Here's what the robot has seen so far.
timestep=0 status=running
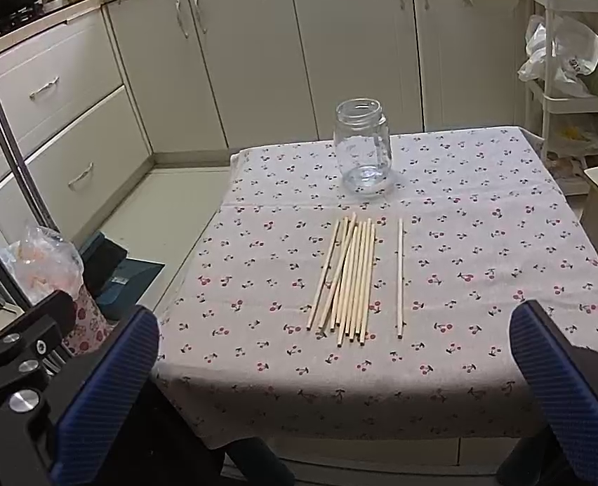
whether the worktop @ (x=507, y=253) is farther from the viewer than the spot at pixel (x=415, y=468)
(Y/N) N
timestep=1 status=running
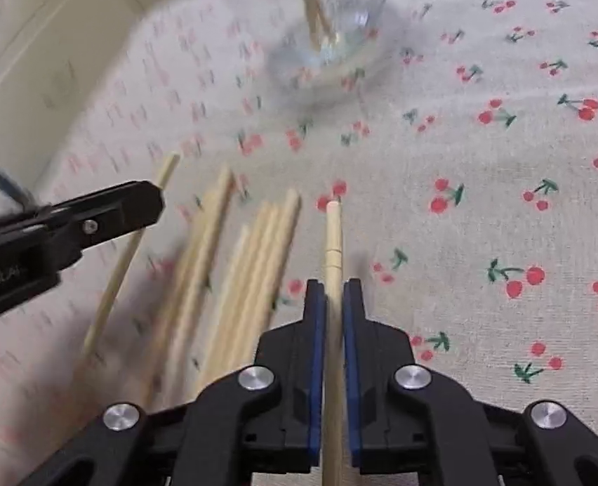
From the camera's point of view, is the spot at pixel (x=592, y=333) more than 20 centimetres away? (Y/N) N
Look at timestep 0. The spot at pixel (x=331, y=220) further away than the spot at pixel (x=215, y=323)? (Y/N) Y
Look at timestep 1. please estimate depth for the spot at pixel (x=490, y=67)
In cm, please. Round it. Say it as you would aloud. Seventeen centimetres
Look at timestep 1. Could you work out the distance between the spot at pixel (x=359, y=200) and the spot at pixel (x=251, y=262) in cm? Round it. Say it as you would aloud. Five centimetres
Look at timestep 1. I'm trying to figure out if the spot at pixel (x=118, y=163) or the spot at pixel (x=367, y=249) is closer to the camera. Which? The spot at pixel (x=367, y=249)
